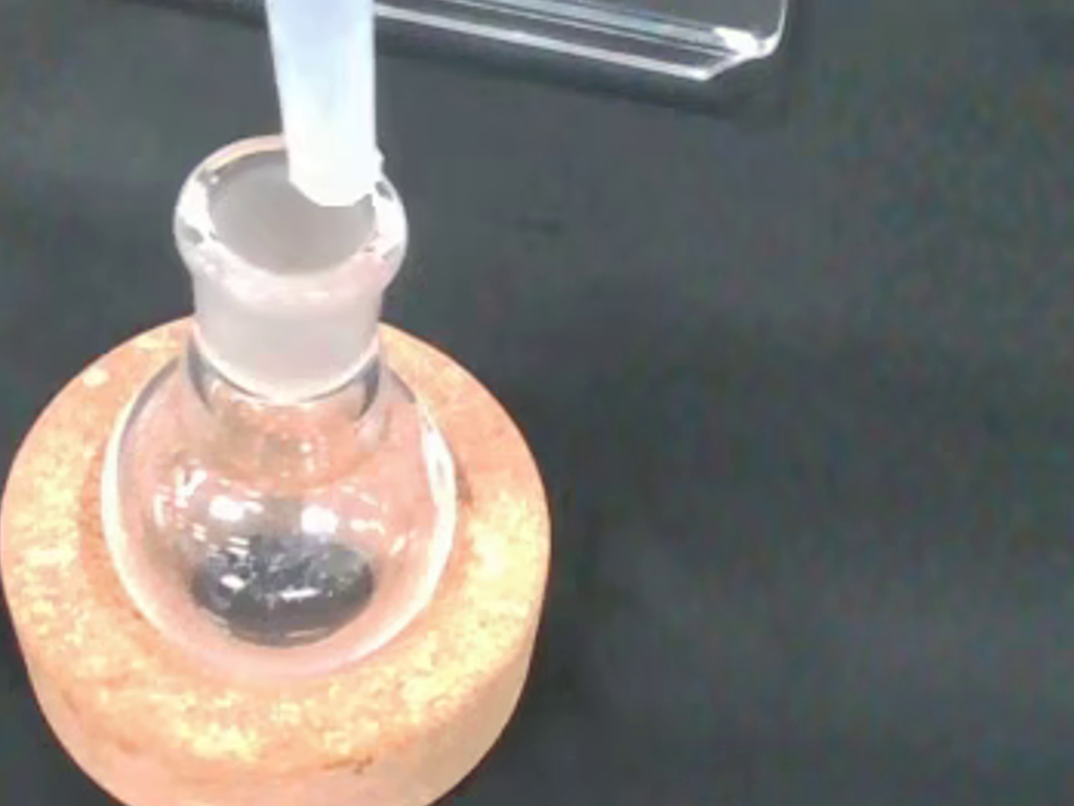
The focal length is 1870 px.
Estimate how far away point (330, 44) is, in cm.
19.6
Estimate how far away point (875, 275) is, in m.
0.33
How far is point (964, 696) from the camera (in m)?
0.29
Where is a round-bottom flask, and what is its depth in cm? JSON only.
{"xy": [281, 478], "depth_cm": 24.0}
